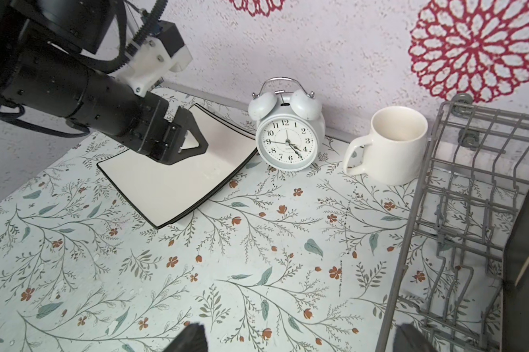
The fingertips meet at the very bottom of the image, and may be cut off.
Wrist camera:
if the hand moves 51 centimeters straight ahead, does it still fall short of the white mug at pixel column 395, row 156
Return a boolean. False
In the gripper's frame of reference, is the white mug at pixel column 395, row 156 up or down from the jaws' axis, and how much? 4.6 centimeters down.
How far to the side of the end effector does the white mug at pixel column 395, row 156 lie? 13.4 centimeters right.
